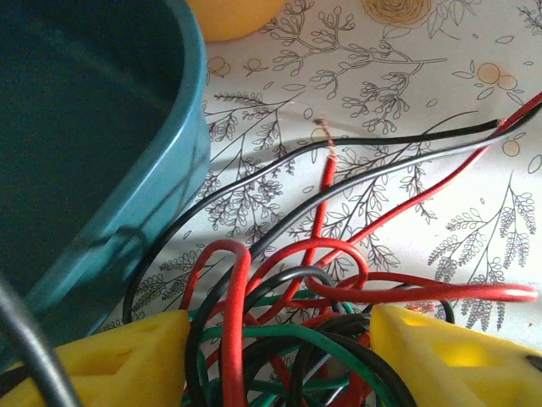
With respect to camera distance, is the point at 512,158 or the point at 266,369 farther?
the point at 512,158

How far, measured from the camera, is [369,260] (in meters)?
0.140

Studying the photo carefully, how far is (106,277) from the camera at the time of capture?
10.7cm

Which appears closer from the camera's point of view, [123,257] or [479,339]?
[479,339]

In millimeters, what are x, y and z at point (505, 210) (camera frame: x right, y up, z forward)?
(102, -3, 145)

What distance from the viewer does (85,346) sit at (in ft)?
0.233

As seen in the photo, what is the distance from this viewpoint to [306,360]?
88mm

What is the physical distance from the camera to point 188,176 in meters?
0.126

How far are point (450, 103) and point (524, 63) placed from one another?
0.047m

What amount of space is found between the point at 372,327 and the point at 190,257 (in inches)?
3.33

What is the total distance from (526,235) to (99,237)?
0.537ft

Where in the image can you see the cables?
[235, 331]

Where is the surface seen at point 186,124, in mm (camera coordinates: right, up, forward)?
(-24, 22, 89)

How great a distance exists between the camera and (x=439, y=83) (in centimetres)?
16.6

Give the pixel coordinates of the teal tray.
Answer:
(102,169)

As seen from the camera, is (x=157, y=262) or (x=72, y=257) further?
(x=157, y=262)

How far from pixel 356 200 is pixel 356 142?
29 mm

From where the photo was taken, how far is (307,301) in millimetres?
124

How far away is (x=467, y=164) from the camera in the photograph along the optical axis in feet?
0.498
